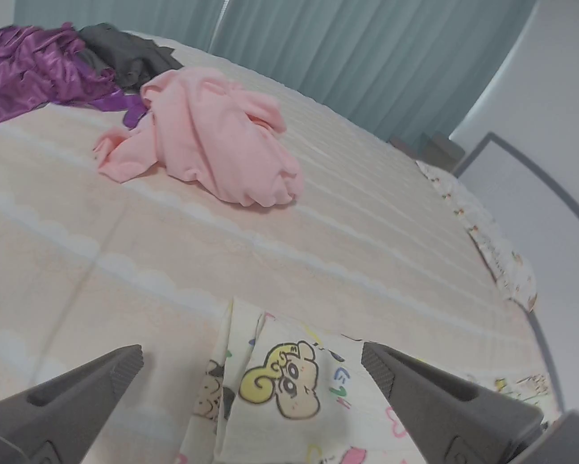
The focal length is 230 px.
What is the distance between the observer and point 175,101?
0.181m

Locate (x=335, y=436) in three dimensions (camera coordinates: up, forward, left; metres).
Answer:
(-0.103, 0.094, -0.027)

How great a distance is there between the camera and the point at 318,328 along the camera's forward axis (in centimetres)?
17.0

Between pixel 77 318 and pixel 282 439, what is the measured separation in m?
0.122

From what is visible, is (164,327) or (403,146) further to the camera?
(403,146)

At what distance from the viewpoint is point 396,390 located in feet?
0.228

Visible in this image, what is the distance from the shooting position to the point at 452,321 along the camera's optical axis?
0.290 m

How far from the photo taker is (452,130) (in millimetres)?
1467

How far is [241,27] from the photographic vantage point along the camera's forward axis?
1.003m

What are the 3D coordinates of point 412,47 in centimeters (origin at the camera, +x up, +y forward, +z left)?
(107.0, 108.5, -76.6)

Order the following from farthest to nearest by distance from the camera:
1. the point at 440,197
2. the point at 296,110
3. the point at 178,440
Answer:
the point at 440,197
the point at 296,110
the point at 178,440

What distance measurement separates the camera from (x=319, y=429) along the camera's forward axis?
93 millimetres

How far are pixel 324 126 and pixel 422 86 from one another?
3.681 ft

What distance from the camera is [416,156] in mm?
1462

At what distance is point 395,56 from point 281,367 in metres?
1.640

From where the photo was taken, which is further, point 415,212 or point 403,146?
point 403,146

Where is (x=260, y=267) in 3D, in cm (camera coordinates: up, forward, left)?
(-2.9, 18.3, 2.3)

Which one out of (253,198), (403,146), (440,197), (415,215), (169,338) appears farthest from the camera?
(403,146)

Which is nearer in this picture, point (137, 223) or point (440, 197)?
point (137, 223)

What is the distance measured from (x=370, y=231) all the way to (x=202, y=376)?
285mm

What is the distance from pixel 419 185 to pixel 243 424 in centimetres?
92.4

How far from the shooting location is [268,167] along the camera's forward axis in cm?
20.2

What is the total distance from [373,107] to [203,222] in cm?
154.9
